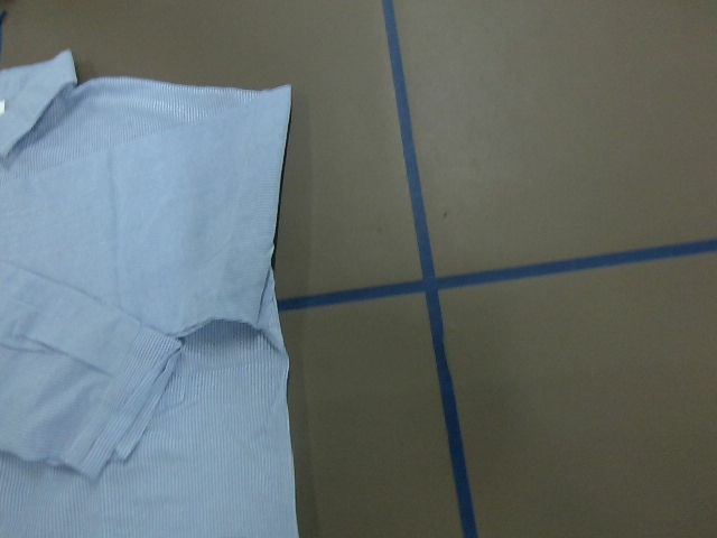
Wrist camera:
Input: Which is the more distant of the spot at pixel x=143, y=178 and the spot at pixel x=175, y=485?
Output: spot at pixel x=143, y=178
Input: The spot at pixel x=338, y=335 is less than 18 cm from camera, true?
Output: No
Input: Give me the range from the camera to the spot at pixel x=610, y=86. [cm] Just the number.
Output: 43.1
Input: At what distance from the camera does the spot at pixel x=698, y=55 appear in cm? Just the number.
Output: 42.9
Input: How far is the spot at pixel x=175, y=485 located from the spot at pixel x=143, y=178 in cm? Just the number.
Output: 25.9
